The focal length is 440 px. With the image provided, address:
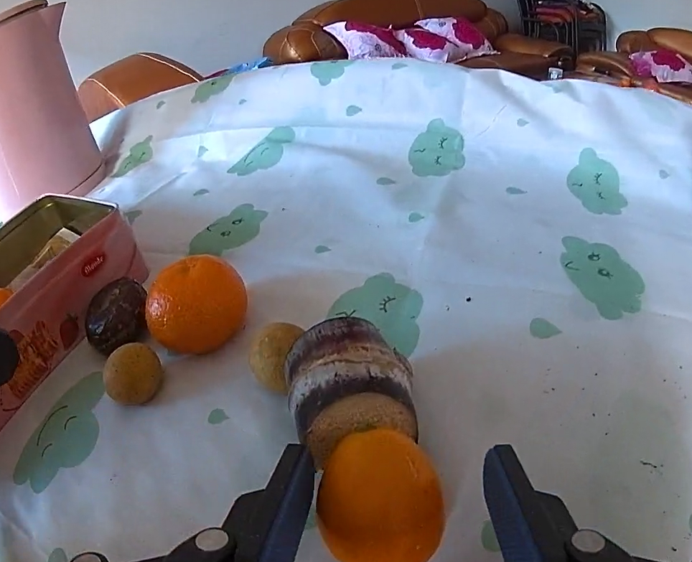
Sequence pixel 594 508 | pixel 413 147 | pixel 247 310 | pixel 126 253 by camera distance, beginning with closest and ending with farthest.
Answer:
pixel 594 508
pixel 247 310
pixel 126 253
pixel 413 147

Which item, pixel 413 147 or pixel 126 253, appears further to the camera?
pixel 413 147

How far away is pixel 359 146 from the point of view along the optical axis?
34.0 cm

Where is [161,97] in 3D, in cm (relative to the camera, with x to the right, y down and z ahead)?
(-21.4, -21.5, 44.6)

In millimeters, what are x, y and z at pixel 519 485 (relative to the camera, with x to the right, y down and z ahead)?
(37, 43, 82)

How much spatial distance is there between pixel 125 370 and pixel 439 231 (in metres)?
0.172

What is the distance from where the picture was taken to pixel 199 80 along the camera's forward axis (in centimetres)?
122.9

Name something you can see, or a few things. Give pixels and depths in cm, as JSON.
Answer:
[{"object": "pink tin", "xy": [54, 307], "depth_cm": 19.5}, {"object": "small orange", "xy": [380, 504], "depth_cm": 9.4}, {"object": "dark round fruit", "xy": [116, 307], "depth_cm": 19.1}, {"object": "banded brown chunk", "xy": [352, 390], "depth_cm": 12.0}, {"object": "worktop", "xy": [535, 221], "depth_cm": 24.0}]

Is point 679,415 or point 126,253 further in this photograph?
point 126,253

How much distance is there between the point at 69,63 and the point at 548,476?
2622mm

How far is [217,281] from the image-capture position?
18.1cm

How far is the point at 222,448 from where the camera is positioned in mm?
149

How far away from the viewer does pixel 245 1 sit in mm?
2255

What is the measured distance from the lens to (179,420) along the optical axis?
161mm

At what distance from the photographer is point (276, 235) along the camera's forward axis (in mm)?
258

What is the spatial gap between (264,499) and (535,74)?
3169 millimetres

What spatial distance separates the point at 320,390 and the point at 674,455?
4.98 inches

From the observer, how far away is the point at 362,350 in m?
0.132
